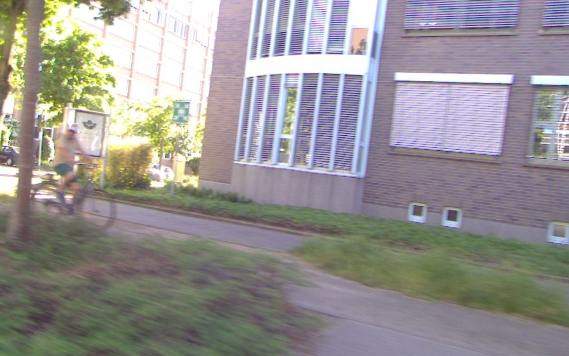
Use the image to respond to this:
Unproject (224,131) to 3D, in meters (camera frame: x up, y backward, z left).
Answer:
(1.68, -19.67, 2.26)

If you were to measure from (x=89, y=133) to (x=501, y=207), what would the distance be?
483 inches

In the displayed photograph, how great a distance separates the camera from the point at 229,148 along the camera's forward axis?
64.1 ft

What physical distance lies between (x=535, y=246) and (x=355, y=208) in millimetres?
5127

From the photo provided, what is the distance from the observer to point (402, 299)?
6699 millimetres

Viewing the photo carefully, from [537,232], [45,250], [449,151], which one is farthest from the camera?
[449,151]

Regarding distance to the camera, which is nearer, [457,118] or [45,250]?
[45,250]

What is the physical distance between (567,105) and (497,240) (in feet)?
15.4

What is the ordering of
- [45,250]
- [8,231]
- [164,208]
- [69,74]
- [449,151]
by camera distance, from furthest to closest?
[69,74] → [449,151] → [164,208] → [8,231] → [45,250]

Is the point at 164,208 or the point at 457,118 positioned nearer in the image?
the point at 164,208

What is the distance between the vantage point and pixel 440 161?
16.6m

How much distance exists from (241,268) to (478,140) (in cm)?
1272

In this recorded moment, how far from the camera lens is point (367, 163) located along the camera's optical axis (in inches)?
688

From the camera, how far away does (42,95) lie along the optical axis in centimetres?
517

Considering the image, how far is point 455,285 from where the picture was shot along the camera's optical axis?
7214mm

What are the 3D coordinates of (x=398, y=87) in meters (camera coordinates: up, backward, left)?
(2.71, -17.09, -3.50)

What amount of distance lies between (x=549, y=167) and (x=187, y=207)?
32.6 ft

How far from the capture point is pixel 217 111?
19831 mm

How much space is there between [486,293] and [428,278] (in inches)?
28.4

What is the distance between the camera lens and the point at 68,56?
26.0 m

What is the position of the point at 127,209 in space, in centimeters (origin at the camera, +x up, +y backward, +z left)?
(-74, -1281, 391)

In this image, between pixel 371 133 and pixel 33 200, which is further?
pixel 371 133

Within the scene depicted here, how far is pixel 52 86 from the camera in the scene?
2418cm
